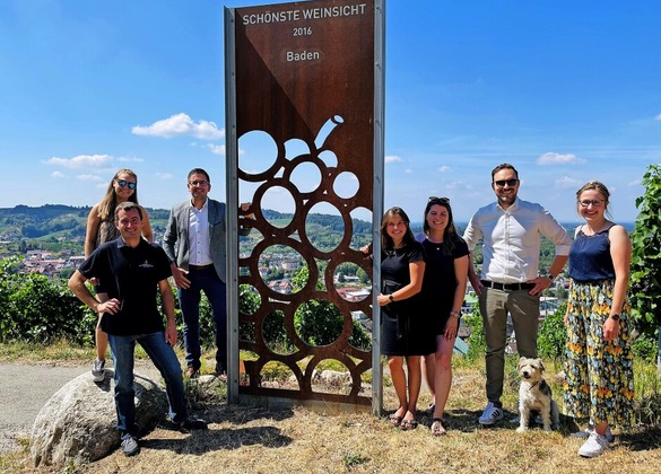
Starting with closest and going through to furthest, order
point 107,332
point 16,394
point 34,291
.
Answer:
point 107,332, point 16,394, point 34,291

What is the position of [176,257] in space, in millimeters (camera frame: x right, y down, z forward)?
(-1516, 205, 4947)

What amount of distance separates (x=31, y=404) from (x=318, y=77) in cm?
437

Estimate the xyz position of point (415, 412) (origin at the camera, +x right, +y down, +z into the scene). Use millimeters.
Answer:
(698, 1446, 4160)

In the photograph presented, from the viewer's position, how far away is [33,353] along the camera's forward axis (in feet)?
22.7

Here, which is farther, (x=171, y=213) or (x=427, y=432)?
(x=171, y=213)

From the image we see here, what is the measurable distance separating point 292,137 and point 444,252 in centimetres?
163

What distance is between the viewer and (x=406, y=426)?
406 cm

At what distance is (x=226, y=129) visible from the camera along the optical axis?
4.54 m

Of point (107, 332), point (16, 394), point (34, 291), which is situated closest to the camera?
point (107, 332)

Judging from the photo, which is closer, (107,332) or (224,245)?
(107,332)

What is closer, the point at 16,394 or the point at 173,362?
the point at 173,362

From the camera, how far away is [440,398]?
401 centimetres

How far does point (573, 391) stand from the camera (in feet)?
12.1

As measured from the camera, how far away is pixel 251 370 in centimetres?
474

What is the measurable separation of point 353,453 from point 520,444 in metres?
1.24

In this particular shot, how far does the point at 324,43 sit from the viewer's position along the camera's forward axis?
4.19 meters

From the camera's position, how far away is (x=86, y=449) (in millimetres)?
3772

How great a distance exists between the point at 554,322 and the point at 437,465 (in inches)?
277

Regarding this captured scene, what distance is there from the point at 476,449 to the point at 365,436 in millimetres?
833

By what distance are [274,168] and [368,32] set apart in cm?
139

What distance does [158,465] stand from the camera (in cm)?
359

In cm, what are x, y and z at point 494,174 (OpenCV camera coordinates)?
(130, -50, 399)
